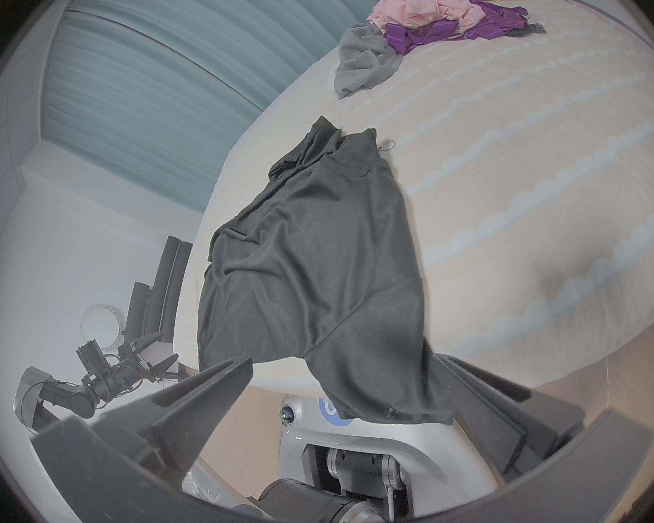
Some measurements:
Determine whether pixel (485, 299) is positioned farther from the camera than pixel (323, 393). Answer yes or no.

no

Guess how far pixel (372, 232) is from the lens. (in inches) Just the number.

7.6

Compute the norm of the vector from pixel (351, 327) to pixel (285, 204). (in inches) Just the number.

9.3

